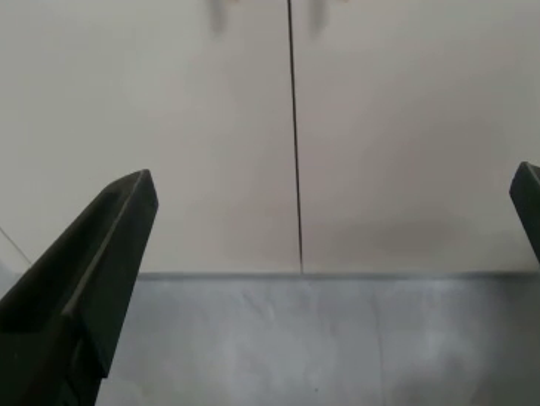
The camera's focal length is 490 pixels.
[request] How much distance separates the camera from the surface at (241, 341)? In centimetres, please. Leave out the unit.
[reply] 73.1
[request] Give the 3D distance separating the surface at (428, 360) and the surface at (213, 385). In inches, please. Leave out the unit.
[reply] 12.3
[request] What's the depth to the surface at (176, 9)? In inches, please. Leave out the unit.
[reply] 15.1
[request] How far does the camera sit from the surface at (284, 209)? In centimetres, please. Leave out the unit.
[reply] 57.3
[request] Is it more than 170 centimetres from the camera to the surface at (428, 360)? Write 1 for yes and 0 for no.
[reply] 0
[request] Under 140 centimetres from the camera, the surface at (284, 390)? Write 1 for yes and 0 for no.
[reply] 1
